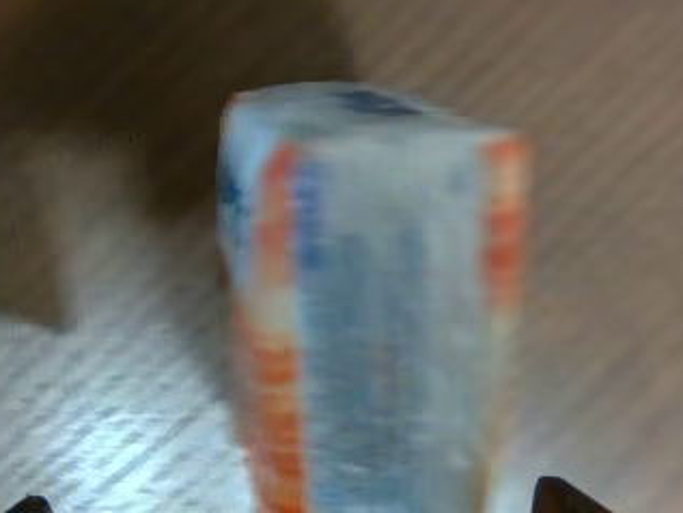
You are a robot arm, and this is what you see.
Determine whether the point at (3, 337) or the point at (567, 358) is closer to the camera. the point at (3, 337)
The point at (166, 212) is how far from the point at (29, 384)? around 3.9 cm
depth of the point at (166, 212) around 11.6 cm
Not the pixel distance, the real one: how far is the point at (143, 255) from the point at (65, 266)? around 1.3 cm
